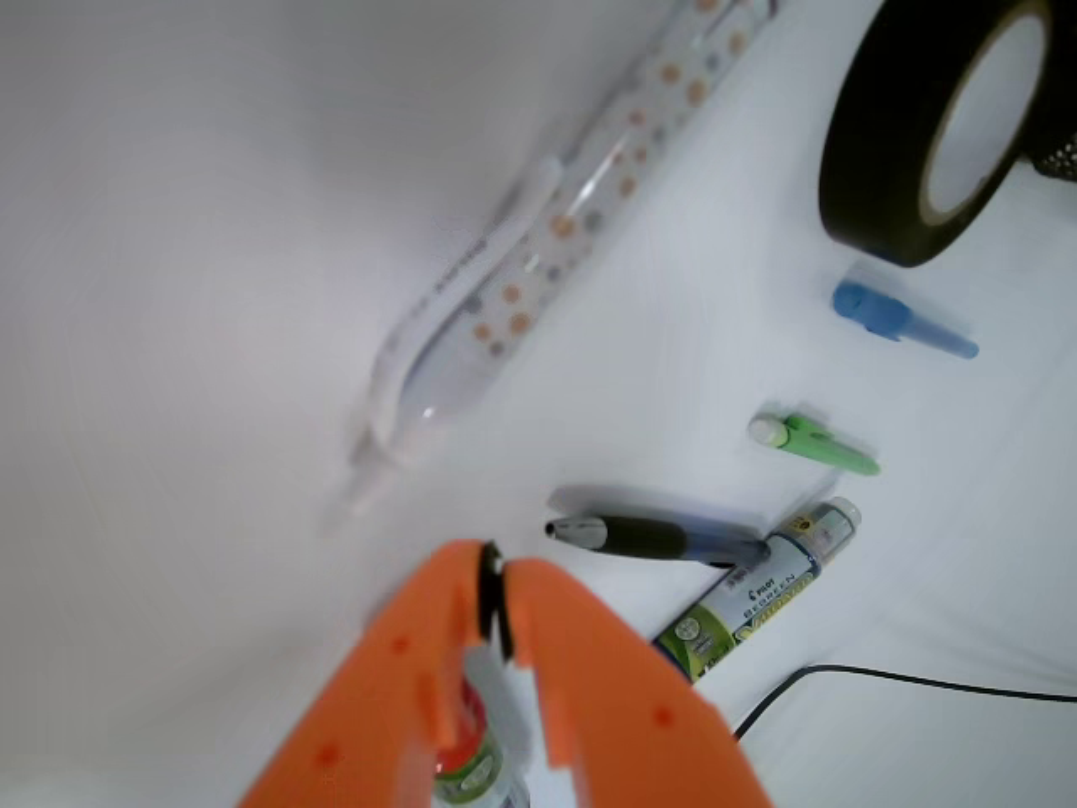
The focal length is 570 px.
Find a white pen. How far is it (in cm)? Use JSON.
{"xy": [443, 354], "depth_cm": 7.7}
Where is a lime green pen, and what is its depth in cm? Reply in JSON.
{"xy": [798, 436], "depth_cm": 17.5}
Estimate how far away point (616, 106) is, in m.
0.075
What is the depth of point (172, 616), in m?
0.081
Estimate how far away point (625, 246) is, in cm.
9.5
